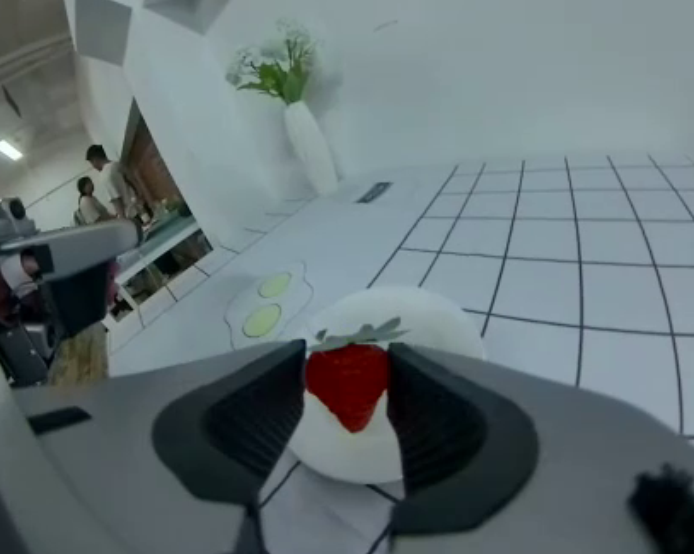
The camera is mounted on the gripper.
[request] What depth would a depth sensor at the camera report for the plate (centimetres)?
[reply] 19.3 cm.
[request] Find out if the red strawberry is farther than 15 cm from the camera
Reply YES or NO.
[reply] NO.
